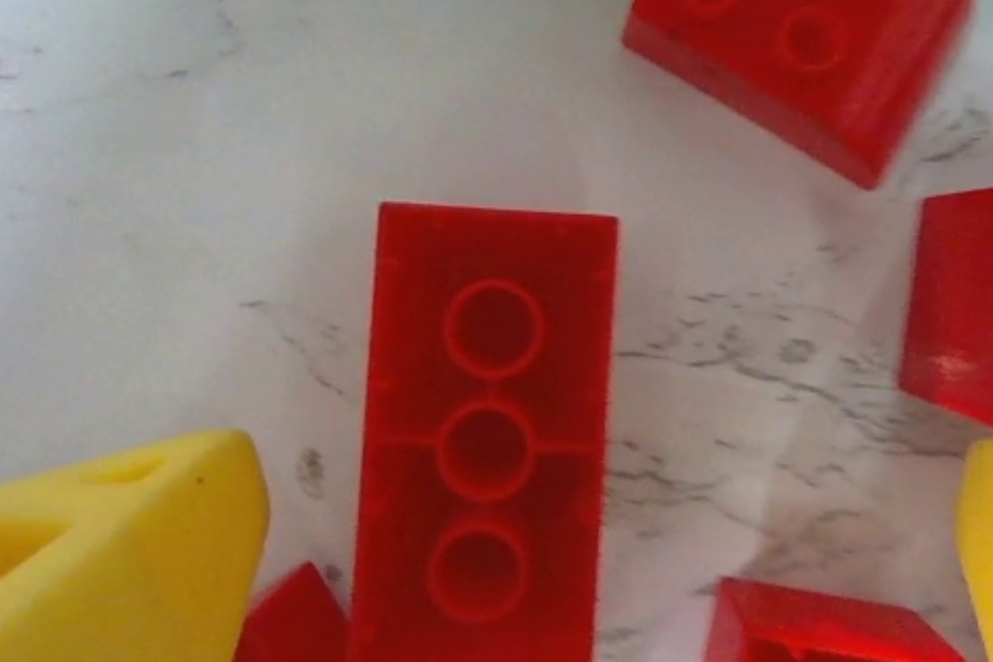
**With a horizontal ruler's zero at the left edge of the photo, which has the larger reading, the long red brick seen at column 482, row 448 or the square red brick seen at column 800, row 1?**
the square red brick

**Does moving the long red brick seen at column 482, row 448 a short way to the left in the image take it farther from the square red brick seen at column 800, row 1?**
yes

